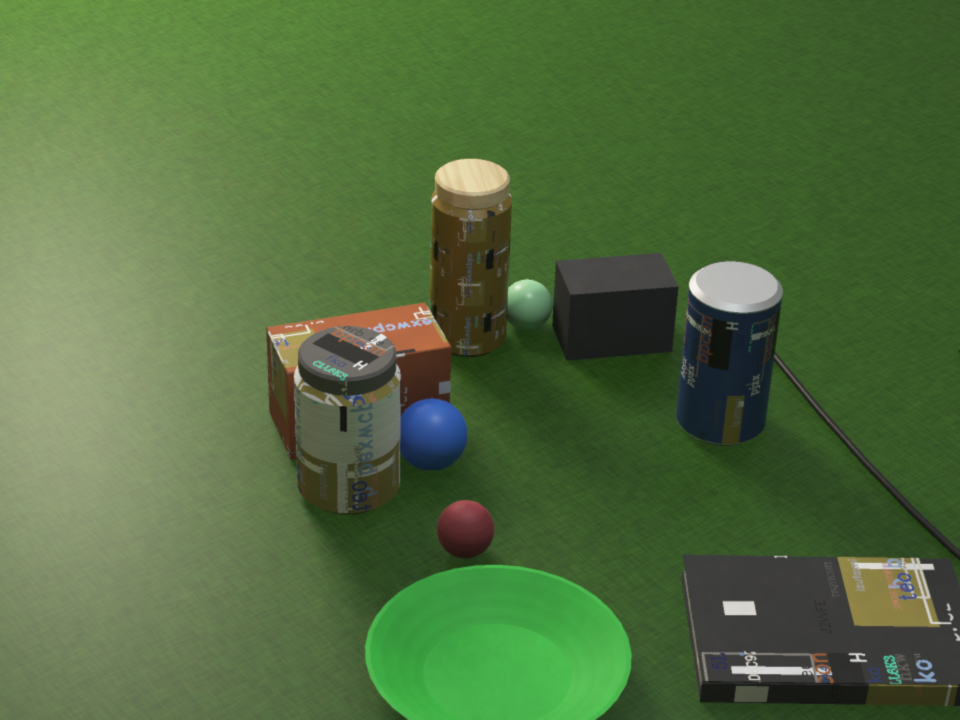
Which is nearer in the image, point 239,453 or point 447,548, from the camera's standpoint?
point 447,548

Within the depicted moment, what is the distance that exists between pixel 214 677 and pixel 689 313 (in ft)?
1.404

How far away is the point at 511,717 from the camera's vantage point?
1.200 metres

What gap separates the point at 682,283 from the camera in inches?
64.29

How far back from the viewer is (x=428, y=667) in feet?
4.049

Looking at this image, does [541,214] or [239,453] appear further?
[541,214]

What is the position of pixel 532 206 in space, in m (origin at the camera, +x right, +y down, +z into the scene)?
(0.046, -0.134, 1.733)

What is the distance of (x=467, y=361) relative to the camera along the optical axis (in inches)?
60.15

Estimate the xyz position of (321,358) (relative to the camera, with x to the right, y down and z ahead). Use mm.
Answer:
(-105, -1, 1318)

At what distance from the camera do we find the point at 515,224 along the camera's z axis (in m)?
1.706

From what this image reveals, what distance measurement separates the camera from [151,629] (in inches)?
49.69

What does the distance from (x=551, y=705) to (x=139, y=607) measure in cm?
27.7

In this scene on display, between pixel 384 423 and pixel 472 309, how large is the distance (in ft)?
0.653

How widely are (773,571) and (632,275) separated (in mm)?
312

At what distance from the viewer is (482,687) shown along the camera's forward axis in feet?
4.005

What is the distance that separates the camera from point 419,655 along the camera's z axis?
1.240m

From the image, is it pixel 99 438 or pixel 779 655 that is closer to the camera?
pixel 779 655

